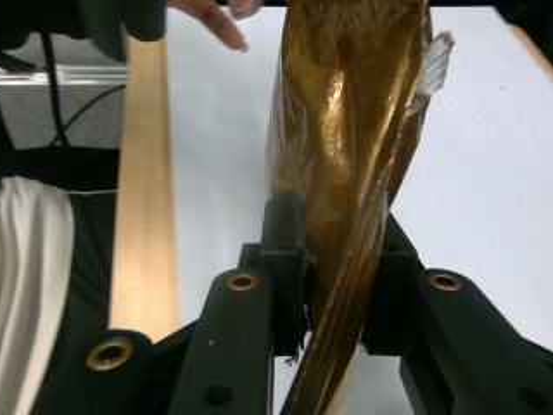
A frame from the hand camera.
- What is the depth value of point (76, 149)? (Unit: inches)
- It's 19.2 inches away.
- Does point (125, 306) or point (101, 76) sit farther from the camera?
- Probably point (101, 76).
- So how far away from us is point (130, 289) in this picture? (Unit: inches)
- 12.3 inches.
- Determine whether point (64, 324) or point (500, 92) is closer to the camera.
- Looks like point (64, 324).
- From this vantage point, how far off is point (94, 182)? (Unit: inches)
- I'd say 18.2 inches.
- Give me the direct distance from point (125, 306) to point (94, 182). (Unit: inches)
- About 8.6 inches, straight-line.
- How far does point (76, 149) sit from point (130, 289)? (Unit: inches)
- The distance is about 10.3 inches.
